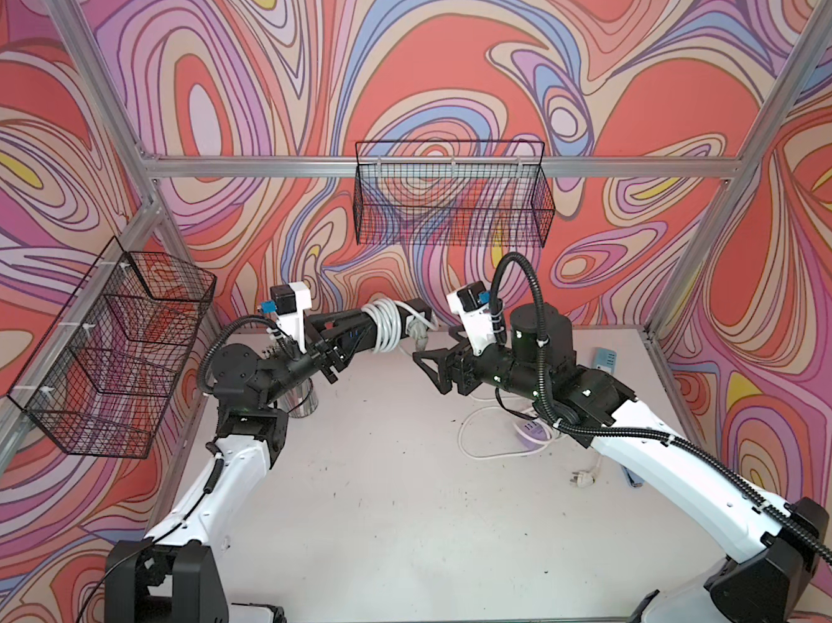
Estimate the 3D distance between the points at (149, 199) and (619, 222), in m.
1.01
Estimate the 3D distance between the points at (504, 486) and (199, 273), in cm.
73.0
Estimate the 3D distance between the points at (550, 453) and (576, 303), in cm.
44.7
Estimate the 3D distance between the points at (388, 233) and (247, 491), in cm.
69.2
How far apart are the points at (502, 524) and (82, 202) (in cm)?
94.2
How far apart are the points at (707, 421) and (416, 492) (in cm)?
69.5
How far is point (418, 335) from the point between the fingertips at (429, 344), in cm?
2.5
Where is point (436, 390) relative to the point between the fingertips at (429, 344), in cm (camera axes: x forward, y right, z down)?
-5.2, 0.7, 6.9
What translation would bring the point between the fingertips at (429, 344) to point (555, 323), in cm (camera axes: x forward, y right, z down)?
-18.8, 13.6, -1.2
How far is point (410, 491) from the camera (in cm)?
93.5
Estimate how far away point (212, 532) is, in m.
0.46
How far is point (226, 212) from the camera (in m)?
1.00
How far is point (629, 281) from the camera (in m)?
1.16
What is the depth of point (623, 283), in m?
1.17
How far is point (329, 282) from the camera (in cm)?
114.7
